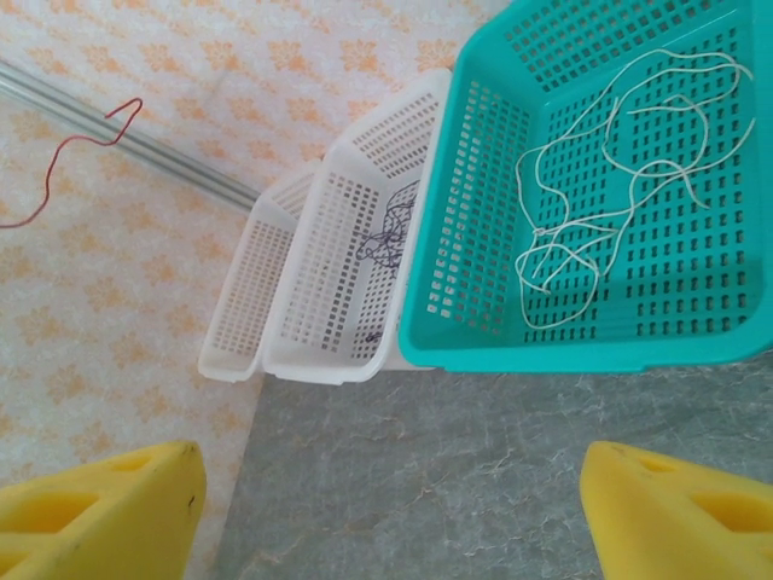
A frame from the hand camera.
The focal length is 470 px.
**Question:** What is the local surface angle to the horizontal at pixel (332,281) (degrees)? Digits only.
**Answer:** 77

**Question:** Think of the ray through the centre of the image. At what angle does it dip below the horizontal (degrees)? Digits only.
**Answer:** 33

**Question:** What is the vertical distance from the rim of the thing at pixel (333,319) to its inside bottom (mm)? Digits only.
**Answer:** 101

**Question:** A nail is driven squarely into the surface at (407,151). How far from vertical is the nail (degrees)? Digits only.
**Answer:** 74

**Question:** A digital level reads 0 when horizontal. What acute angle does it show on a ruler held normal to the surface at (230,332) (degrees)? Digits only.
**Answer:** 9

